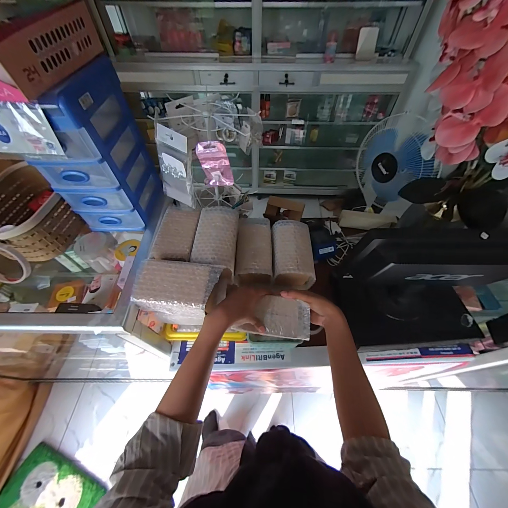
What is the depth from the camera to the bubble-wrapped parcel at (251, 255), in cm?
57.3
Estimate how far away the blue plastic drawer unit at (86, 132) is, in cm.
44.9
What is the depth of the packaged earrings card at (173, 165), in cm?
46.0
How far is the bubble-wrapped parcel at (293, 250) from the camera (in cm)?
56.9
